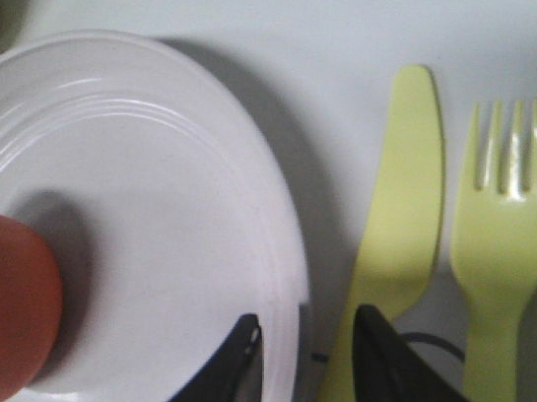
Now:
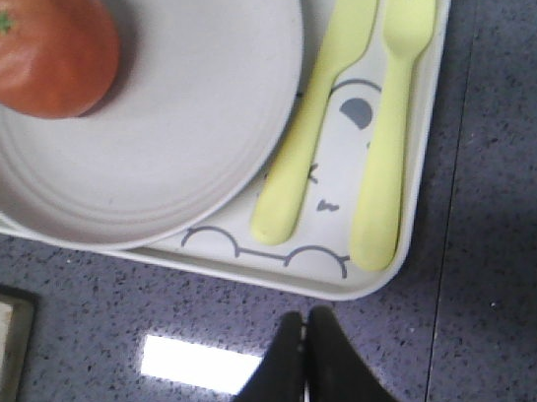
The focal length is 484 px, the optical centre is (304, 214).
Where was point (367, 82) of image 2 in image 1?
[437, 340]
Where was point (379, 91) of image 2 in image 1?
[461, 358]
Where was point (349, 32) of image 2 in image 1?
[396, 255]
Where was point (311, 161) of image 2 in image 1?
out of view
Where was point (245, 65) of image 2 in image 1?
[238, 309]
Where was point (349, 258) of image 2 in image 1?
out of view
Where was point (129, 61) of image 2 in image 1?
[81, 304]
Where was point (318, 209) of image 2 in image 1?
out of view
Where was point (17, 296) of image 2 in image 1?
out of view
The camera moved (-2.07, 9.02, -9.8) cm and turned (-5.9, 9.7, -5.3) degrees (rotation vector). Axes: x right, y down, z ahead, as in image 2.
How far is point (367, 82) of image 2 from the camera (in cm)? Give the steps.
Match in image 1: (437, 340)
Lens distortion: small
With the camera's turn undone = (437, 340) rotated by (5.9, -9.7, 5.3) degrees = (341, 293)
Shift in y = 293 - 82 = 211 px
Pixels from centre = 293 - 214 = 79 px
Depth = (focal length × move down - pixels from centre × move ahead) / shift = (484 × 9.02 - 79 × (-9.8)) / 211 = (4365.68 - (-774.2)) / 211 = 5139.88 / 211 = 24.4 cm
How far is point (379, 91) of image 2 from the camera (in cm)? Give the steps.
Match in image 1: (461, 358)
Lens distortion: small
With the camera's turn undone = (461, 358) rotated by (5.9, -9.7, 5.3) degrees = (361, 310)
Shift in y = 310 - 91 = 219 px
Pixels from centre = 310 - 214 = 96 px
Depth = (focal length × move down - pixels from centre × move ahead) / shift = (484 × 9.02 - 96 × (-9.8)) / 219 = (4365.68 - (-940.8)) / 219 = 5306.48 / 219 = 24.2 cm
